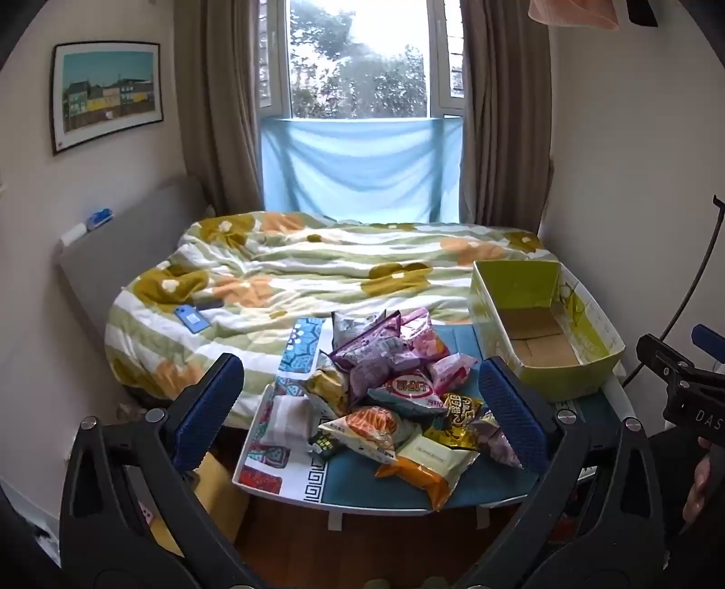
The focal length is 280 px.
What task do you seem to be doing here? You seem to be packing the pile of snack bags into the open box.
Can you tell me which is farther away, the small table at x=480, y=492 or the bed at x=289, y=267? bed
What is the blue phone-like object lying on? The bed's floral bedding
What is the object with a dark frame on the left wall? It is a framed picture of a row of colorful buildings under a teal sky.
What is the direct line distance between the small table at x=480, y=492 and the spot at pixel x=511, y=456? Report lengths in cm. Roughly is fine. 7
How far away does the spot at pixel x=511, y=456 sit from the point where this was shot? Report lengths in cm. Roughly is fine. 31
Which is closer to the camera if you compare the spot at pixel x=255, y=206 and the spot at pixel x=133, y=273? spot at pixel x=133, y=273
